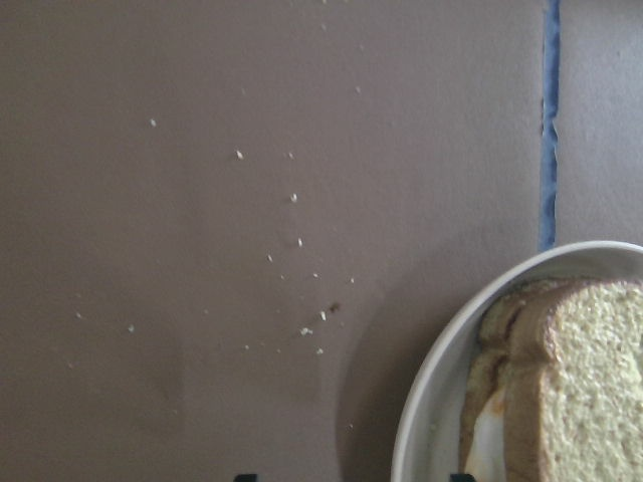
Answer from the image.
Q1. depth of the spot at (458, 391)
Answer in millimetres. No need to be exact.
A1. 216 millimeters

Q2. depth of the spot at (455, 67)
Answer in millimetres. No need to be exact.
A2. 214 millimeters

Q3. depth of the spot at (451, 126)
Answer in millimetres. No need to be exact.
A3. 214 millimeters

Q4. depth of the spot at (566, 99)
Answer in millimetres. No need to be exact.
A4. 233 millimeters

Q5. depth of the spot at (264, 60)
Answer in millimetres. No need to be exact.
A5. 189 millimeters

